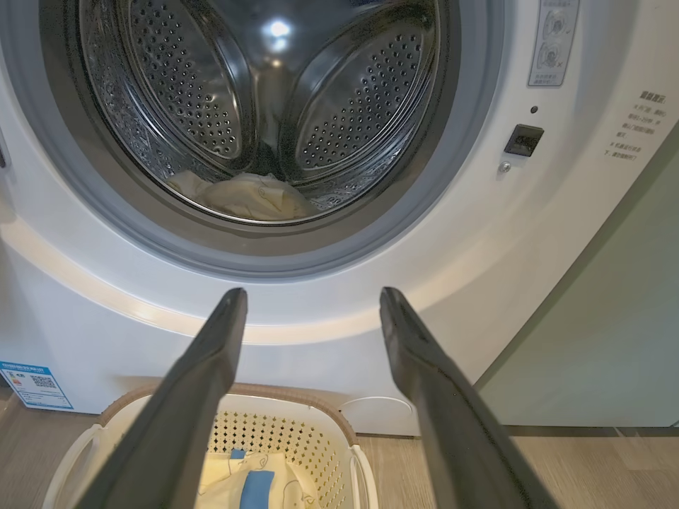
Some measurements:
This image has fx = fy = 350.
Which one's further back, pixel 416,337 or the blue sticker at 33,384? The blue sticker at 33,384.
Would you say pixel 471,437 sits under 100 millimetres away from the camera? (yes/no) Yes.
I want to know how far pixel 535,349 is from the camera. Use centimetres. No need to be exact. 42 centimetres.
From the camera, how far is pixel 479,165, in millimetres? 278 millimetres.
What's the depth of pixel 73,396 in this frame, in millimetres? 436 millimetres.
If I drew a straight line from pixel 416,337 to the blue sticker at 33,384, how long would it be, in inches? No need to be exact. 22 inches.
